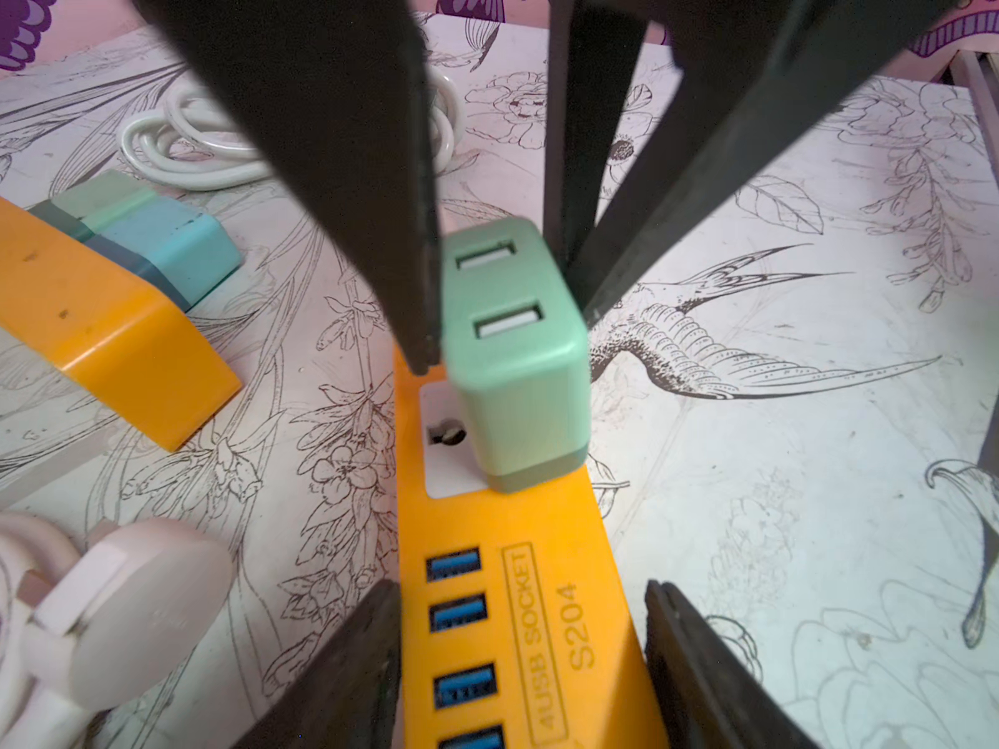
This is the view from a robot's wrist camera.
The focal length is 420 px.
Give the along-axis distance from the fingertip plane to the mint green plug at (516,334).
0.8 centimeters

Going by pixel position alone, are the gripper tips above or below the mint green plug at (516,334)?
below

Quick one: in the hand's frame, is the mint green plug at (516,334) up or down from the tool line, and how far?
up 5.9 centimeters

